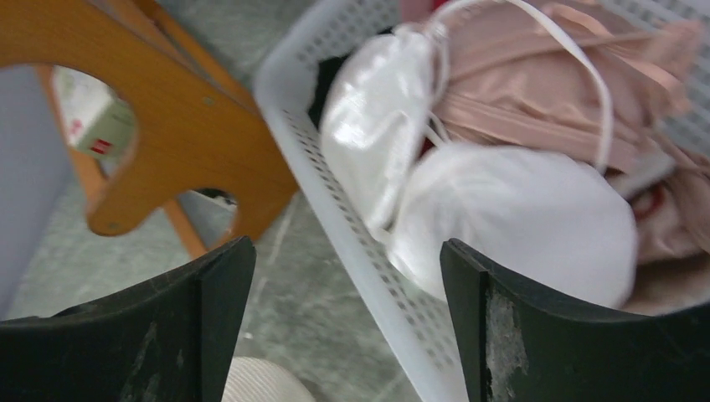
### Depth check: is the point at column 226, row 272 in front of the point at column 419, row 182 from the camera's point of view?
yep

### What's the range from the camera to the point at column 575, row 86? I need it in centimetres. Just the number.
18.9

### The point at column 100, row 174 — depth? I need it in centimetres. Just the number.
31.1

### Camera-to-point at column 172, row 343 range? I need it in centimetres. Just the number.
8.5

